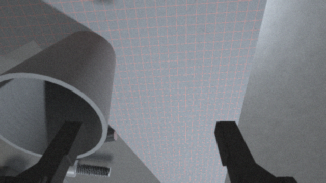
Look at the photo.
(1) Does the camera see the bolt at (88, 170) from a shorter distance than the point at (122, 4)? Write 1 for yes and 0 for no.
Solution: 0
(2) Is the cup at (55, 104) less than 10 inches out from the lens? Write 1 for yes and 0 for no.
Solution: 1
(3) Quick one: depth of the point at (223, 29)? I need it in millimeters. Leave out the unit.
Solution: 187
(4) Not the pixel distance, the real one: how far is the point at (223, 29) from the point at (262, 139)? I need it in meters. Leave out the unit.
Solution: 1.368
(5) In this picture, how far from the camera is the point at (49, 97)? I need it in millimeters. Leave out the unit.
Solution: 172
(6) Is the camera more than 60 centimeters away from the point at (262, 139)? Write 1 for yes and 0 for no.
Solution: 1
